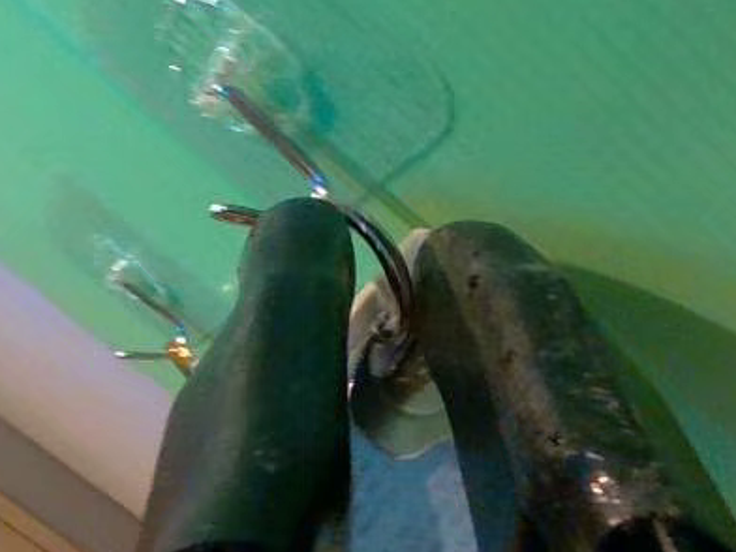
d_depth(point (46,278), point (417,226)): 13.9 cm
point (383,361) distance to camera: 10.6 cm
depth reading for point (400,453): 10.1 cm
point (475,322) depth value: 8.0 cm
